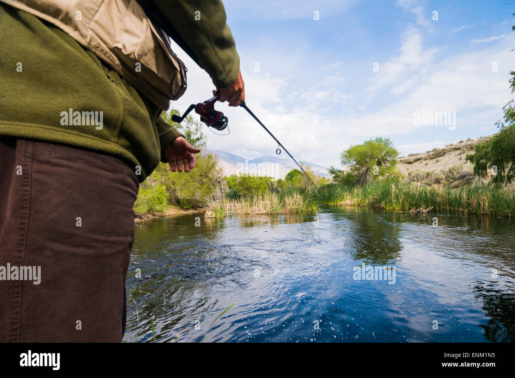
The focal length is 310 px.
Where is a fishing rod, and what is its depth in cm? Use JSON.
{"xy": [223, 121], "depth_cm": 163.7}
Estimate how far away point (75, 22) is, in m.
1.266
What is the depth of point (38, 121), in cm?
124.4
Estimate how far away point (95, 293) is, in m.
1.261
